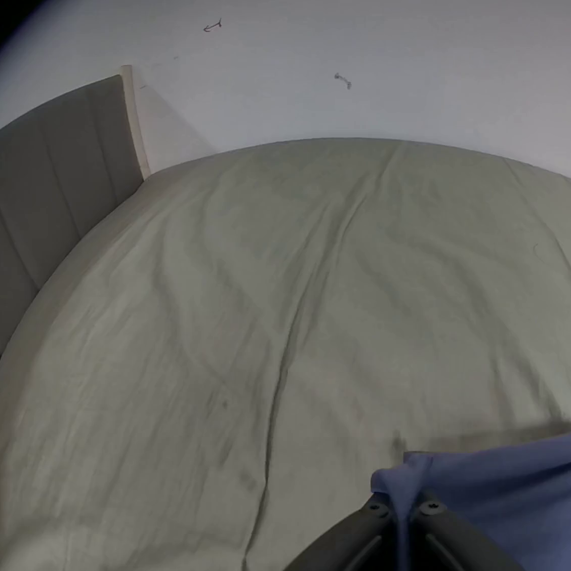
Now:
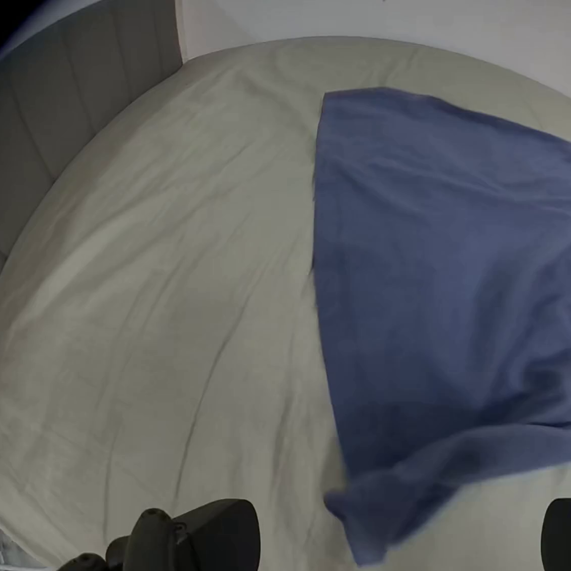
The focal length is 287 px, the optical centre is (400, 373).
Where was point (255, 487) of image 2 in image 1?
out of view
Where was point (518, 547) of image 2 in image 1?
out of view
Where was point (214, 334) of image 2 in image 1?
out of view
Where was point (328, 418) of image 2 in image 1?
out of view
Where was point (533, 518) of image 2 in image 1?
out of view
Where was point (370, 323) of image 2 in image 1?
out of view
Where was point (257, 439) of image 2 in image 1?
out of view
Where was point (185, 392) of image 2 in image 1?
out of view
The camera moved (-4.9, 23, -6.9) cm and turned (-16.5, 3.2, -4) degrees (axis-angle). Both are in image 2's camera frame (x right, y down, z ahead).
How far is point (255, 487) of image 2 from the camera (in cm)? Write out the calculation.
Same point in image 1: out of view, so can't triangulate
Depth ~ 13.0 cm
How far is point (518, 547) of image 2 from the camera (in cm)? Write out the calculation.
Same point in image 1: out of view, so can't triangulate
Depth ~ 15.0 cm
